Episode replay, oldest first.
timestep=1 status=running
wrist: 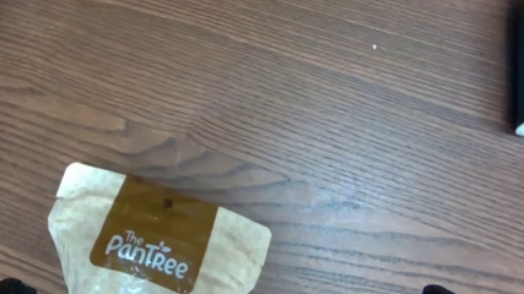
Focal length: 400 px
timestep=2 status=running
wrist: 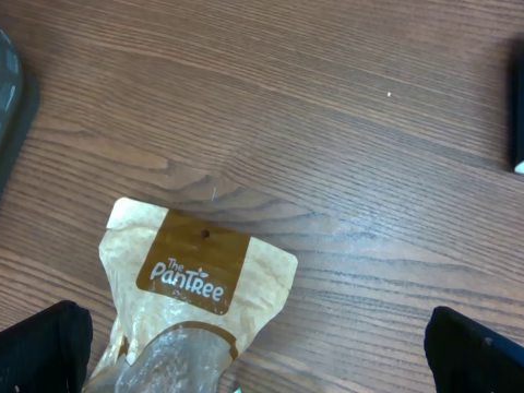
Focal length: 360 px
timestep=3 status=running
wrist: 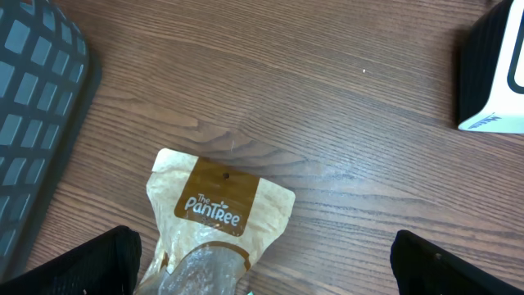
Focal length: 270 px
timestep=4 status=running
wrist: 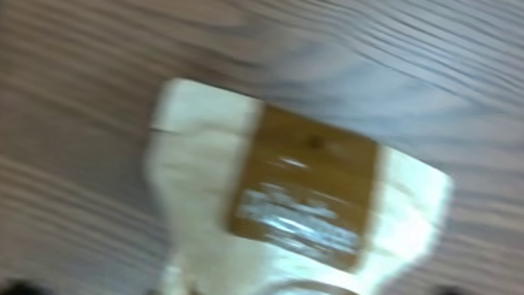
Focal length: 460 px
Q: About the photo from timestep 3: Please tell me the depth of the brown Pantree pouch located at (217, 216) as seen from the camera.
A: Somewhere near 25.1cm.
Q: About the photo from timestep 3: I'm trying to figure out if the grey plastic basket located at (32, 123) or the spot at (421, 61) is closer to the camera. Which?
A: That's the grey plastic basket located at (32, 123).
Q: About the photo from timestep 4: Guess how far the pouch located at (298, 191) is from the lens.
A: The camera is 21.5cm from the pouch located at (298, 191).
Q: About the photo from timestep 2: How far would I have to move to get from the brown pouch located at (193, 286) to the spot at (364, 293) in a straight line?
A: About 13.8cm.
